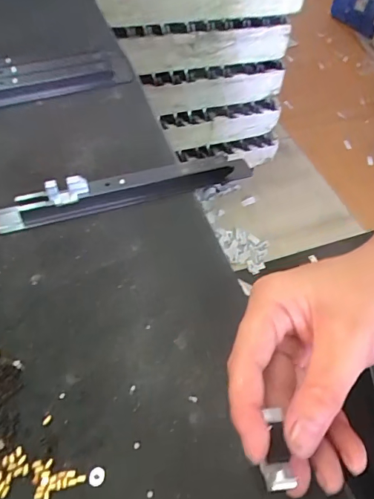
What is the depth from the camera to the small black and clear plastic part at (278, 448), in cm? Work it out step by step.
Opposite edges: (264, 408), (281, 491)
Real size parallel to the image plane ≈ 4.3 cm
Apparent size = √((281 − 264)² + (491 − 408)²) = 85 px
Focal length ≈ 430 px
Distance = focal length × real size ÷ apparent size = 430 × 4.3 ÷ 85 = 21.8 cm
